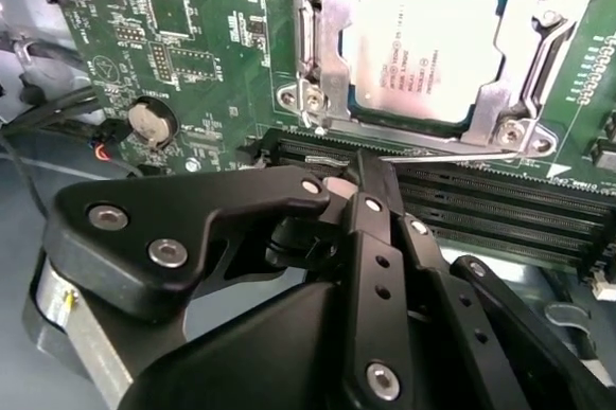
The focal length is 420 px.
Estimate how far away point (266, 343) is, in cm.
7.1
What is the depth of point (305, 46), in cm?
14.1
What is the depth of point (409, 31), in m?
0.126
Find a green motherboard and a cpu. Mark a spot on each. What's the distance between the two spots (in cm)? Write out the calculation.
Green motherboard: pixel (201, 68), depth ≈ 16.7 cm
Cpu: pixel (424, 47), depth ≈ 12.8 cm
Offset across the image ≈ 8.1 cm
Depth offset = 16.7 - 12.8 = 3.9 cm
Total distance = √(offset across the image² + depth offset²) = √(8.1² + 3.9²) = 9.0 cm
